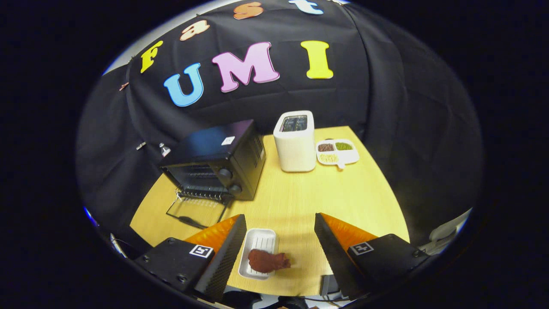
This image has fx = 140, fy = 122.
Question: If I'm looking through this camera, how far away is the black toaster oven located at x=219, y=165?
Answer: 31.0 cm.

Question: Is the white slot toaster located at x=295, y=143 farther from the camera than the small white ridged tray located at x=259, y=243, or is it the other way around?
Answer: the white slot toaster

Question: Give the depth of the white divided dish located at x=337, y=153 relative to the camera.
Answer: The depth is 47.1 cm.

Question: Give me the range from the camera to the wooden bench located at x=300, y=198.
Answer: About 37.9 cm from the camera.

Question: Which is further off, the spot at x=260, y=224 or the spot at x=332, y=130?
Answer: The spot at x=332, y=130 is deeper.

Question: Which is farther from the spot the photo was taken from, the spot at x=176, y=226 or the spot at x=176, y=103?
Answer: The spot at x=176, y=103 is farther.

